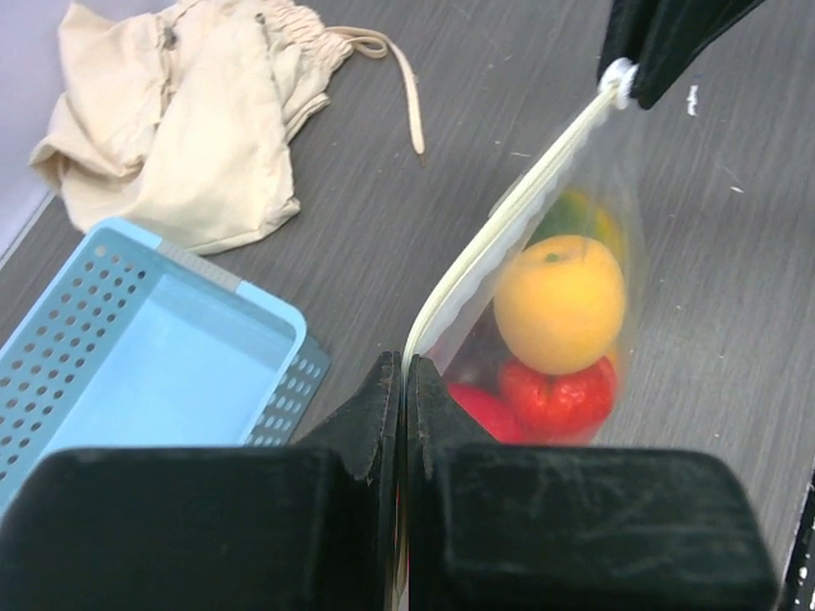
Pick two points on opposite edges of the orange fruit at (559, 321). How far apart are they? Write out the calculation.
True size ≈ 6.6 cm
Edges: (559, 236), (559, 374)
Size in pixels = 374 − 236 = 138 px
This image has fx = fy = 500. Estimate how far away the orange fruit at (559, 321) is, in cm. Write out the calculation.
Distance = focal length × true size / size in pixels = 500 × 6.6 / 138 = 23.9 cm
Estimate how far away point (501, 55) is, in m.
0.474
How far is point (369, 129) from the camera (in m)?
0.473
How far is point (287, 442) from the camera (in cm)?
38.9
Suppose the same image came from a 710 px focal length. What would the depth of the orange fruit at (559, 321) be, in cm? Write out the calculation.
Distance = focal length × true size / size in pixels = 710 × 6.6 / 138 = 34.0 cm
